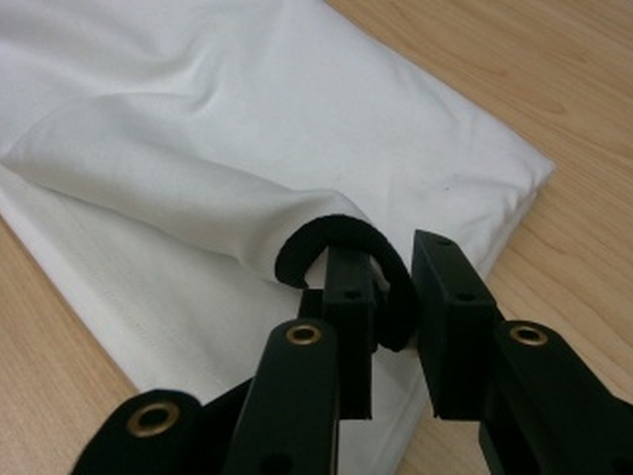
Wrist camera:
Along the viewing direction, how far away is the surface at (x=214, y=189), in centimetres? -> Maybe 12.4 cm.
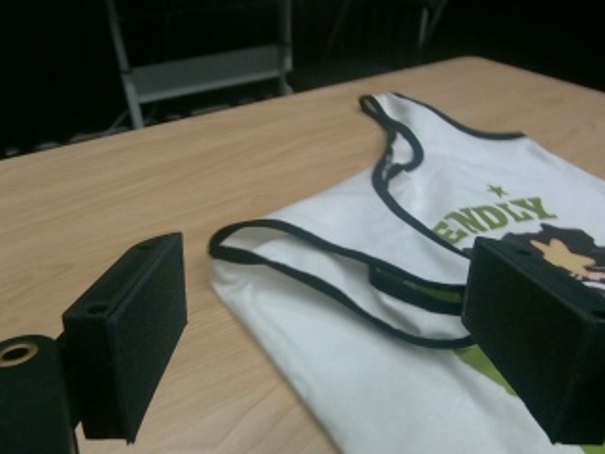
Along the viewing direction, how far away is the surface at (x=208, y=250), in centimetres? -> Maybe 24.6 cm.
